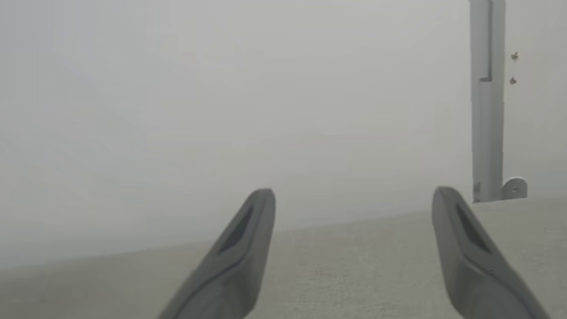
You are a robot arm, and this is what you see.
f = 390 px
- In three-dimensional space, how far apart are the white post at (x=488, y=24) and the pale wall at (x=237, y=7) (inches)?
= 14.6
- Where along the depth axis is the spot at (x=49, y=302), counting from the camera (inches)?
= 18.4
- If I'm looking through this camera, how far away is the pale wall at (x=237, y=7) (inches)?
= 20.8
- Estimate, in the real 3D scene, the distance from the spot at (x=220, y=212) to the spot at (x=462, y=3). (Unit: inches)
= 19.1
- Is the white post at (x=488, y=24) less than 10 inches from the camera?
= no
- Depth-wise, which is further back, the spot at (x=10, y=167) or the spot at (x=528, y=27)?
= spot at (x=10, y=167)
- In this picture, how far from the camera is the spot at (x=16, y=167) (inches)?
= 26.3
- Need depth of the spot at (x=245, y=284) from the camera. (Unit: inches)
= 3.6
